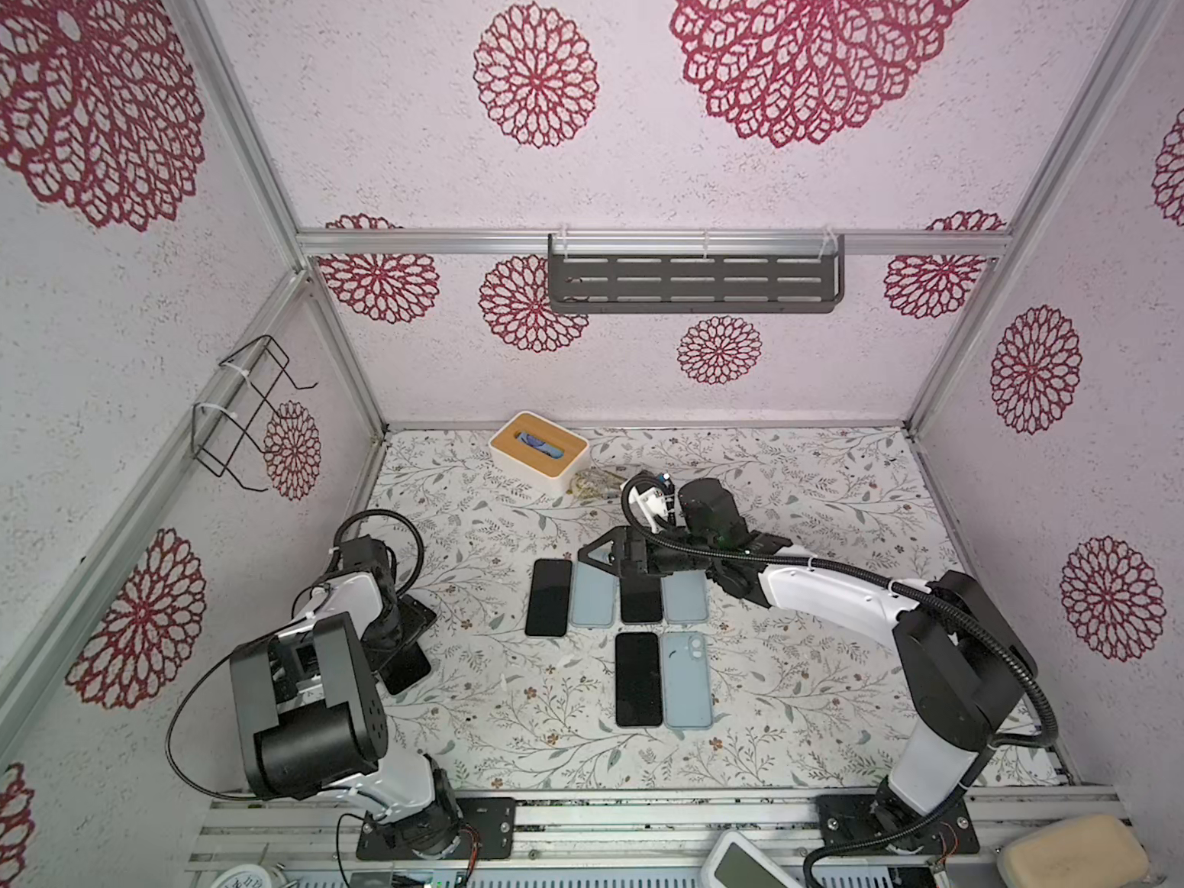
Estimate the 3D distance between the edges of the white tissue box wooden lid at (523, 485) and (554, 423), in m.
0.150
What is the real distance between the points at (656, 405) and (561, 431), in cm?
23.4
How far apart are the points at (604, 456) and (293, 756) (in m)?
0.818
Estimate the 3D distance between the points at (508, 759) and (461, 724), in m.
0.089
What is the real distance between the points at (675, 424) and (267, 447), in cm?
77.6
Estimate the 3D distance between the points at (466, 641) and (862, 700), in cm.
63.0
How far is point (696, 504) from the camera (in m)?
0.691
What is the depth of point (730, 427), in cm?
125.5
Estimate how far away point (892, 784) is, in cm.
65.7
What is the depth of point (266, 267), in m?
0.894
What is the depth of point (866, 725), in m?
0.846
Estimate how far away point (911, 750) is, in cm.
59.8
